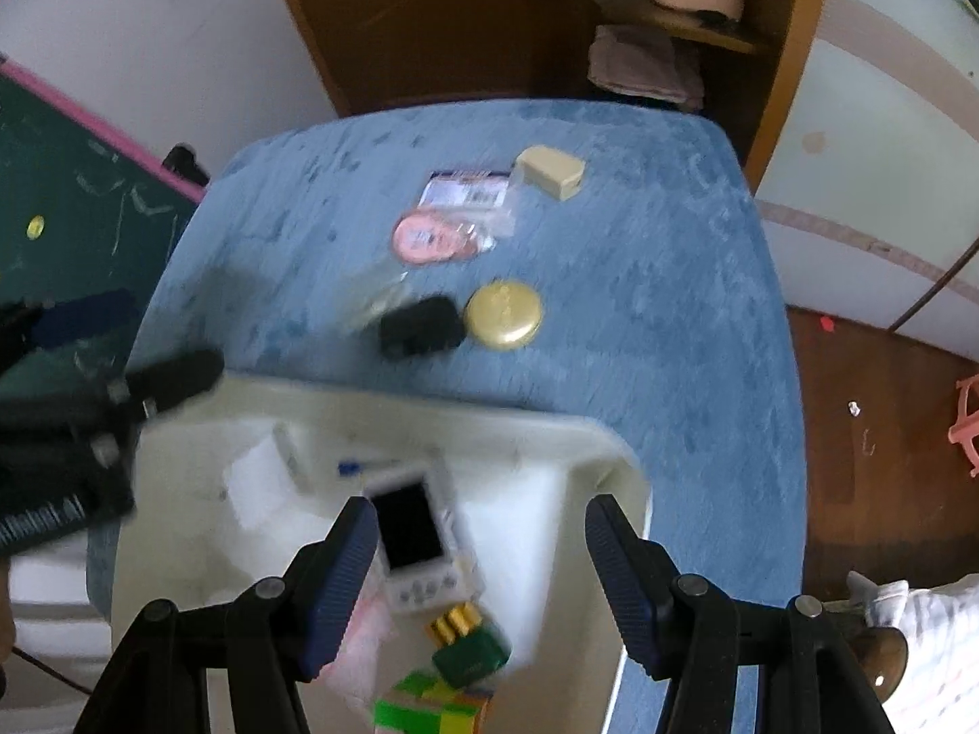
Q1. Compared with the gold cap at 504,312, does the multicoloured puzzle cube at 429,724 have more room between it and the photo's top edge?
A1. Yes.

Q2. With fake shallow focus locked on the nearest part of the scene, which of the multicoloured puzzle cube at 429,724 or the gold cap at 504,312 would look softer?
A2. The gold cap.

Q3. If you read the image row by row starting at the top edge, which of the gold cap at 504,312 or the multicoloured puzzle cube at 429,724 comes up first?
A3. The gold cap.

